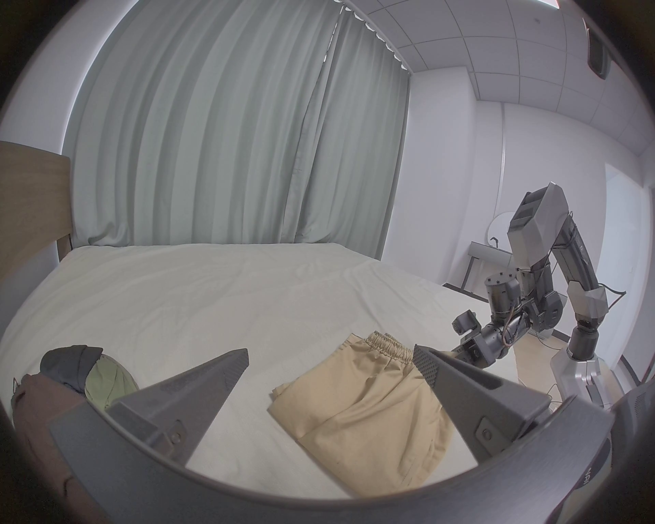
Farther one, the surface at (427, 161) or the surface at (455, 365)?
The farther one is the surface at (427, 161).
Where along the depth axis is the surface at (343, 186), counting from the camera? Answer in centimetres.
Its depth is about 150 centimetres.
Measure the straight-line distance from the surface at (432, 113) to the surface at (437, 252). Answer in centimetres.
They're about 171 centimetres apart.
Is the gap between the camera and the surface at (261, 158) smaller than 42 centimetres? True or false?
False
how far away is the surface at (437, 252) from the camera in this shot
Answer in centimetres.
177 centimetres from the camera.
